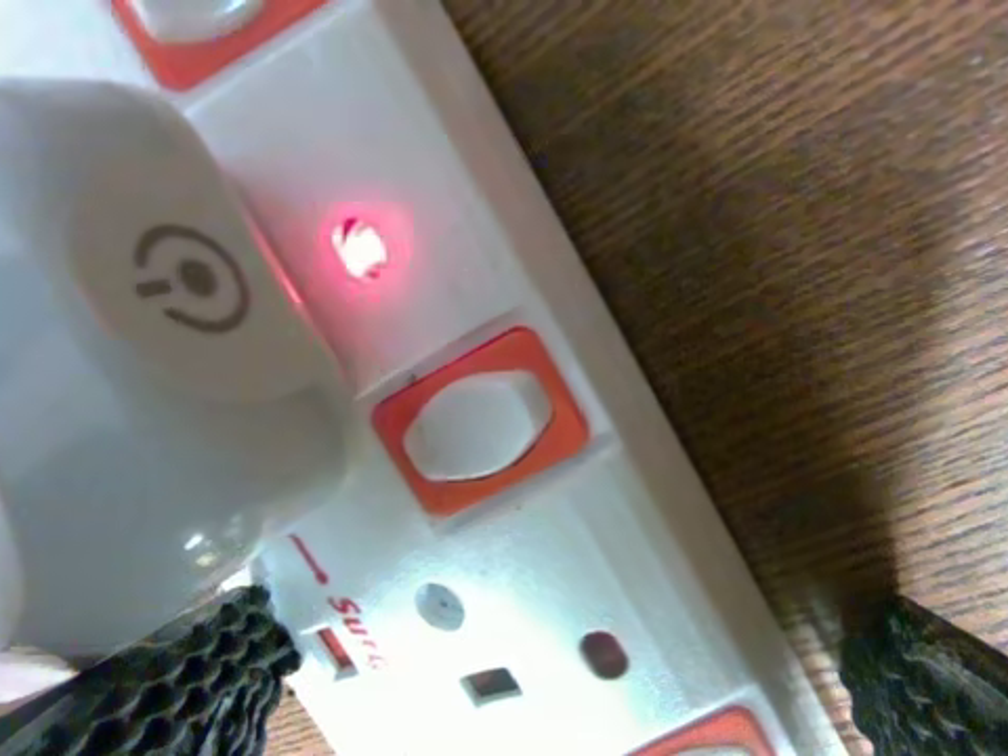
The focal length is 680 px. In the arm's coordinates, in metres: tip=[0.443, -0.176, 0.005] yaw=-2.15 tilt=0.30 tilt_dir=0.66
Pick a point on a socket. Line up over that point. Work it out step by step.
Socket: pixel (542, 549)
Spot straight below the gripper: (574, 626)
Gap right in the picture ≈ -0.001 m
Gap up in the picture ≈ 0.020 m
Picture right, in the arm's axes = (cos(yaw), sin(yaw)) = (cos(-2.15), sin(-2.15)) = (-0.547, -0.837)
Picture up, in the arm's axes = (-sin(yaw), cos(yaw)) = (0.837, -0.547)
Move = gap right * picture right + gap up * picture up = -0.001 * (-0.547, -0.837) + 0.020 * (0.837, -0.547) = (0.017, -0.010) m
Goal = tip + move = (0.443, -0.176) + (0.017, -0.010) = (0.460, -0.186) m
Distance to move = sqrt(0.017^2 + (-0.010)^2) = 0.01972 m
Lined up before the move (within 0.02 m)? 0.01972 < 0.02, so yes
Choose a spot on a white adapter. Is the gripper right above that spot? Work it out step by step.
White adapter: pixel (101, 316)
Spot straight below the gripper: (574, 626)
Gap right in the picture ≈ -0.022 m
Gap up in the picture ≈ 0.052 m
Picture right, in the arm's axes = (cos(yaw), sin(yaw)) = (cos(-2.15), sin(-2.15)) = (-0.547, -0.837)
Picture up, in the arm's axes = (-sin(yaw), cos(yaw)) = (0.837, -0.547)
Move = gap right * picture right + gap up * picture up = -0.022 * (-0.547, -0.837) + 0.052 * (0.837, -0.547) = (0.056, -0.010) m
Goal = tip + move = (0.443, -0.176) + (0.056, -0.010) = (0.499, -0.186) m
Distance to move = sqrt(0.056^2 + (-0.010)^2) = 0.057 m
Lined up (within 0.02 m)? 0.057 >= 0.02, so no
